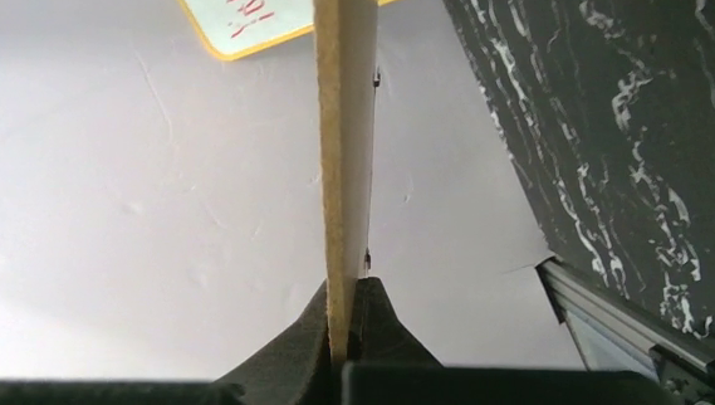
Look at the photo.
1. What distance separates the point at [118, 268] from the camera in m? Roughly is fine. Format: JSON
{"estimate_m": 0.65}
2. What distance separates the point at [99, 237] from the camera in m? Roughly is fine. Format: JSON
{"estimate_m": 0.64}
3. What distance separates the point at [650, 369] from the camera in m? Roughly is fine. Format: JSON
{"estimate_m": 0.54}
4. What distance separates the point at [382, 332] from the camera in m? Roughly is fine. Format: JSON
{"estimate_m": 0.10}
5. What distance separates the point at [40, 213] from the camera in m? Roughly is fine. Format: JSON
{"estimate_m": 0.62}
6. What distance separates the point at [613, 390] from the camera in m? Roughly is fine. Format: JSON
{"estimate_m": 0.03}
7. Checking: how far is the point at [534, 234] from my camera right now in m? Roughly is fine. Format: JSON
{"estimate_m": 0.70}
